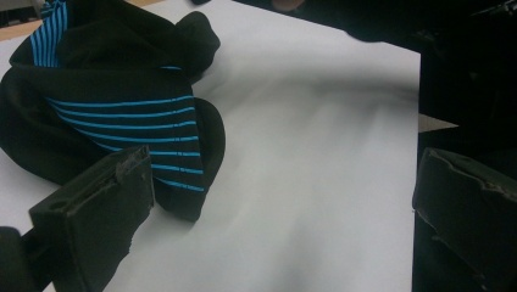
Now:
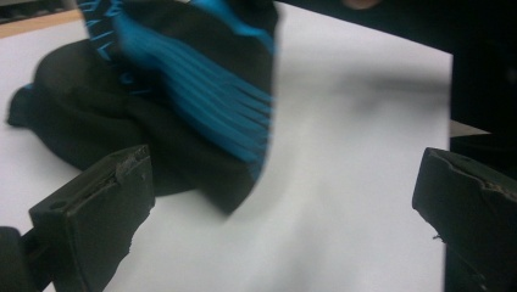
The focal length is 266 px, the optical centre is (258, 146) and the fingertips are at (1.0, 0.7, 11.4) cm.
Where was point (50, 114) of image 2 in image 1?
[16, 126]
